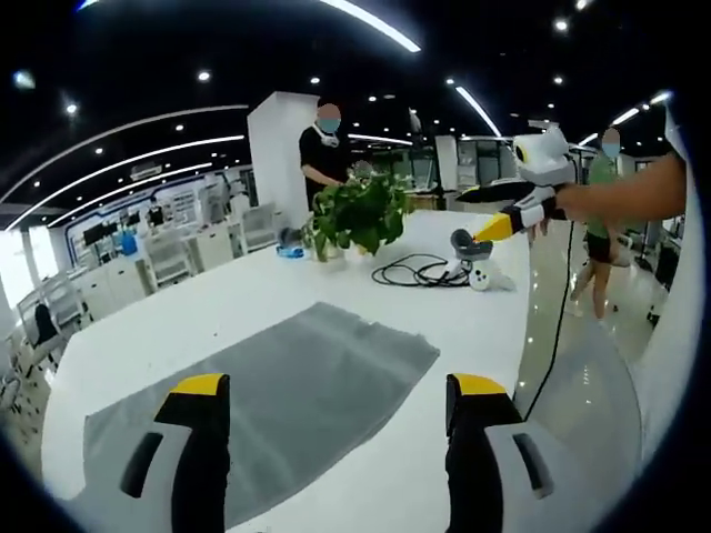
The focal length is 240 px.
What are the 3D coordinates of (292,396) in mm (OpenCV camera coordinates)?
(-88, 199, 327)

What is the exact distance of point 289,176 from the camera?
3134mm

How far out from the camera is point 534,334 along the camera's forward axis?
0.36 meters

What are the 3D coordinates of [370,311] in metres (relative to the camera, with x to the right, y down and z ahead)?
(0.052, 0.095, 0.546)

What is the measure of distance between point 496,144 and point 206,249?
6.42m

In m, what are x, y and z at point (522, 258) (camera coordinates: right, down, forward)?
(0.661, -0.048, 0.711)

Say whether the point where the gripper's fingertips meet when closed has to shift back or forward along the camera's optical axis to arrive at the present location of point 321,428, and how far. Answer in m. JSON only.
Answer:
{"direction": "forward", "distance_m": 0.147}

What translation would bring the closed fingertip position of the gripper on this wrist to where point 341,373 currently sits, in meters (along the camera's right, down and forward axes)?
(-0.009, 0.123, 0.248)

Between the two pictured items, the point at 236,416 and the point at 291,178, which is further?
the point at 291,178

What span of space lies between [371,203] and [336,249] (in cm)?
26.5

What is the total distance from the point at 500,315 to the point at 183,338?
2.576ft

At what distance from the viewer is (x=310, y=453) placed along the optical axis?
231 millimetres

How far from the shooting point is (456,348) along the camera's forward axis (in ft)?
1.28

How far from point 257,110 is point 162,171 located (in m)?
3.46

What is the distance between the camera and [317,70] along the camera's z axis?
2.65 meters

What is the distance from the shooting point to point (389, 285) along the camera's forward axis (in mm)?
656

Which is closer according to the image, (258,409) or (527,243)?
(258,409)

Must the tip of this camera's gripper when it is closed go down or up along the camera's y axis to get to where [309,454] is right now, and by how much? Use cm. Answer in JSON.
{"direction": "down", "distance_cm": 18.5}

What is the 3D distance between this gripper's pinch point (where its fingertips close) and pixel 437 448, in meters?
0.23

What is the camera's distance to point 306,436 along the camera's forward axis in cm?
25.7

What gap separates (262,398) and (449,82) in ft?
15.89

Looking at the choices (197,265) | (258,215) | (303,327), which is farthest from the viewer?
(258,215)

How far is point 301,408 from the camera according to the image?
0.30 m

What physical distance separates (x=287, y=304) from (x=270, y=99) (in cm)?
383.4

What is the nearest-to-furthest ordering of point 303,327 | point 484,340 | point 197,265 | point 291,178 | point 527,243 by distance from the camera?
point 484,340 → point 303,327 → point 527,243 → point 197,265 → point 291,178

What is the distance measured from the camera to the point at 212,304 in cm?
66.2

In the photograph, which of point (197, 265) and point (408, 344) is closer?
point (408, 344)
